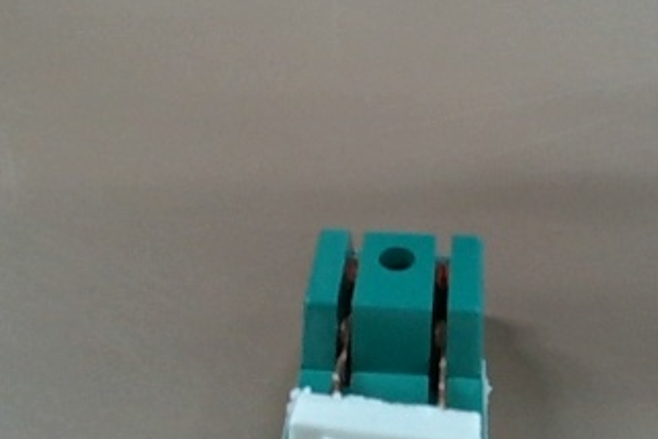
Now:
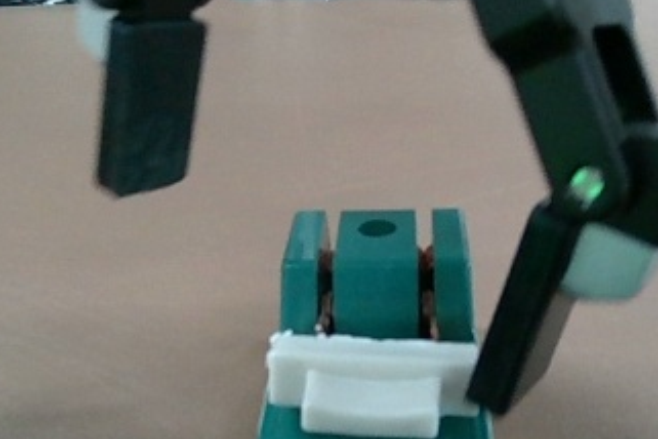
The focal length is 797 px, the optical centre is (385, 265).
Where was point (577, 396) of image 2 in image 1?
[581, 393]
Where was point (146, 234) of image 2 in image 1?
[181, 181]
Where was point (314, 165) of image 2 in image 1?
[348, 99]
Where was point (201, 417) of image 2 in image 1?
[231, 401]
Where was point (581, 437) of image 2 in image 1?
out of view
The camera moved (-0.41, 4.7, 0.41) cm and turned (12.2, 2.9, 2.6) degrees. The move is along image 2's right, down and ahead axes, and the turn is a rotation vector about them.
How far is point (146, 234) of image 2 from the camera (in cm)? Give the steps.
In image 1: (181, 181)
Lens distortion: small
Without the rotation = (181, 181) rotated by (-12.2, -2.9, -2.6) degrees = (137, 362)
Parallax in y = 362 − 234 = 128 px
Pixels from centre = 362 − 265 = 97 px
Depth = (focal length × move down − pixels from centre × move ahead) ÷ parallax = (797 × 4.7 − 97 × 0.41) ÷ 128 = (3745.9 − 39.77) ÷ 128 = 3706.13 ÷ 128 = 29.0 cm
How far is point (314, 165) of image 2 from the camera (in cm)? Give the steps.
In image 1: (348, 99)
Lens distortion: small
Without the rotation = (348, 99) rotated by (-12.2, -2.9, -2.6) degrees = (305, 273)
Parallax in y = 273 − 165 = 108 px
Pixels from centre = 273 − 265 = 8 px
Depth = (focal length × move down − pixels from centre × move ahead) ÷ parallax = (797 × 4.7 − 8 × 0.41) ÷ 108 = (3745.9 − 3.28) ÷ 108 = 3742.62 ÷ 108 = 34.7 cm
